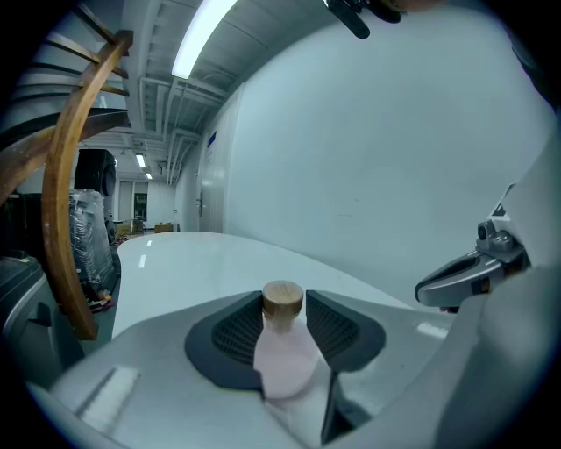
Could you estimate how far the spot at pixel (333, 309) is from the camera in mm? Roughly 67 millimeters
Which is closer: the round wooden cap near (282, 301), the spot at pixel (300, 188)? The round wooden cap near (282, 301)
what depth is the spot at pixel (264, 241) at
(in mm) Roughly 649 millimeters
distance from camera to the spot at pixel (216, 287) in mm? Roughly 247 millimeters
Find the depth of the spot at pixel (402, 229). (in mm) Roughly 278 millimeters
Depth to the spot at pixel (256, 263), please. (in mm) Roughly 391 millimeters
